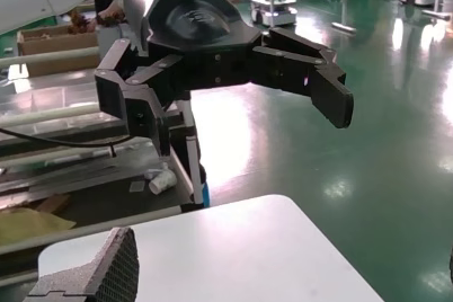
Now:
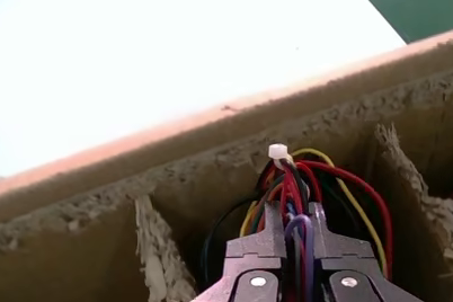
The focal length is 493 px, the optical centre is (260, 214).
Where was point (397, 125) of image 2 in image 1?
out of view
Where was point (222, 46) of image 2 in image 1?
out of view
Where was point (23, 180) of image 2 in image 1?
out of view
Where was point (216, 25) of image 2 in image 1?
[254, 286]
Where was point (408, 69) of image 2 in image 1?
out of view
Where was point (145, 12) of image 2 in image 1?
[201, 274]
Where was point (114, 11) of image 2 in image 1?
[178, 272]
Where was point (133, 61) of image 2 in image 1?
out of view
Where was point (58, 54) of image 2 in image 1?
out of view
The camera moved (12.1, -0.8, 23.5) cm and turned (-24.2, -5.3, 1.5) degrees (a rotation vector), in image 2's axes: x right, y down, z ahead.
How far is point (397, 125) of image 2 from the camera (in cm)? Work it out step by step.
Match in image 1: out of view, so can't triangulate
Estimated depth ≈ 18.4 cm
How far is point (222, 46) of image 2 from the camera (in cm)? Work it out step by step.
Match in image 1: out of view, so can't triangulate
Estimated depth ≈ 57.9 cm
